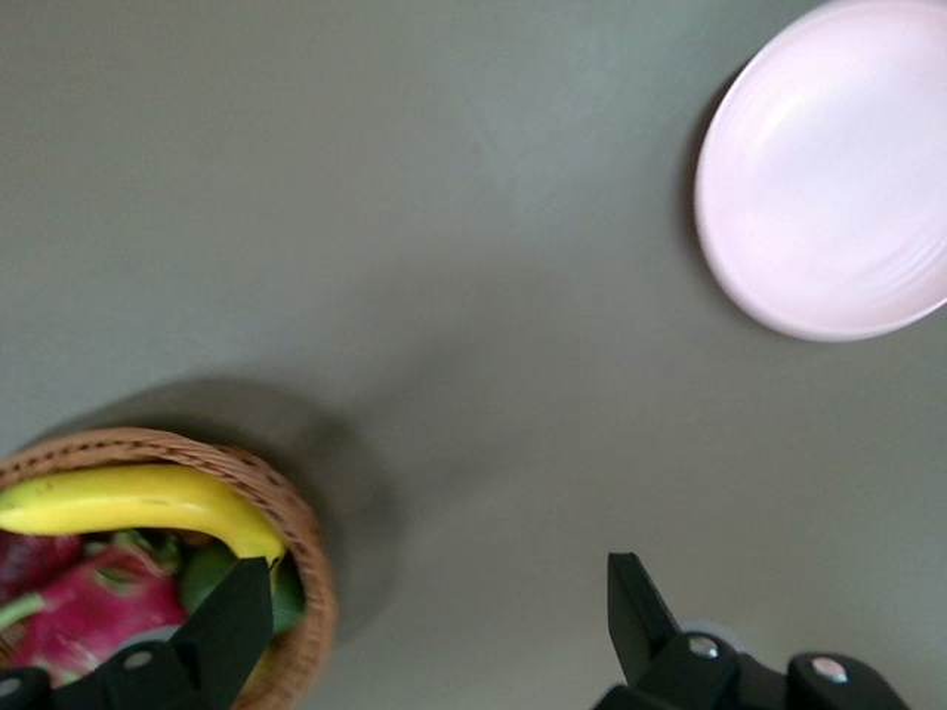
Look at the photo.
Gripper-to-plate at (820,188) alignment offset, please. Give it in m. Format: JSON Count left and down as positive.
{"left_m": -0.231, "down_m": -0.143}
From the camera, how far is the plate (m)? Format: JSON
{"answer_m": 0.361}
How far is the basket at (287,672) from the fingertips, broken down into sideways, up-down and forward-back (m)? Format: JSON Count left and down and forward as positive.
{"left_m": 0.121, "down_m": 0.190, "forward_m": 0.219}
